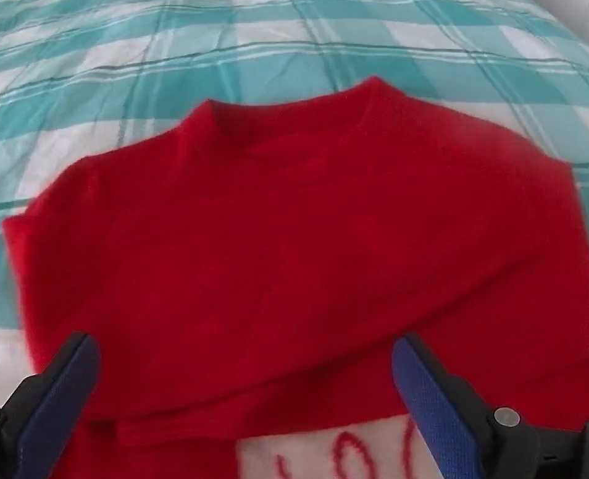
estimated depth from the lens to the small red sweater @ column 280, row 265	20 cm
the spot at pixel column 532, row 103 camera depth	31 cm
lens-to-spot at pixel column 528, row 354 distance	18 cm
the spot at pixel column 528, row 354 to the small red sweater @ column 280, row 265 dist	15 cm
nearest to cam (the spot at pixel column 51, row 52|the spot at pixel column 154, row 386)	the spot at pixel column 154, row 386
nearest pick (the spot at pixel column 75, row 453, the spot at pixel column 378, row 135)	the spot at pixel column 75, row 453
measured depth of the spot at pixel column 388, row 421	17 cm
